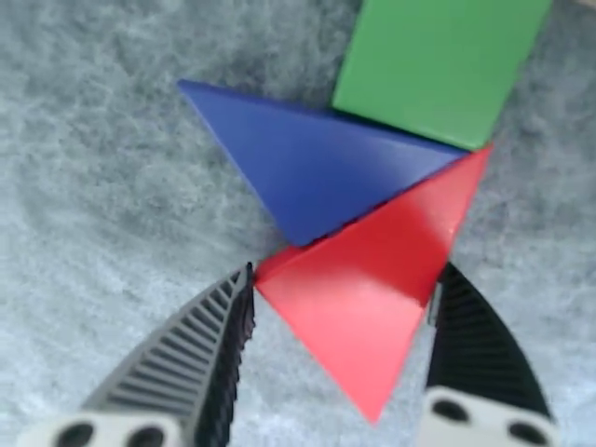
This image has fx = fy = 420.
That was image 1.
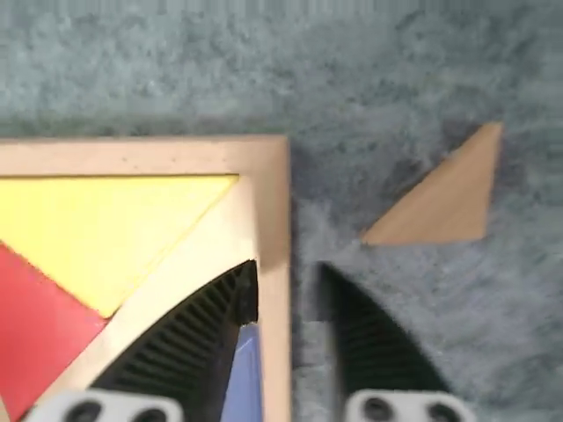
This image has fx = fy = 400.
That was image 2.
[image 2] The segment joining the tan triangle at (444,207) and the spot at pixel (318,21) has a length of 63 mm.
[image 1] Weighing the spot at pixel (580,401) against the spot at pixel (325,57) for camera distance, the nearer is the spot at pixel (325,57).
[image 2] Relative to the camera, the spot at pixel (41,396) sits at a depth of 155 mm.
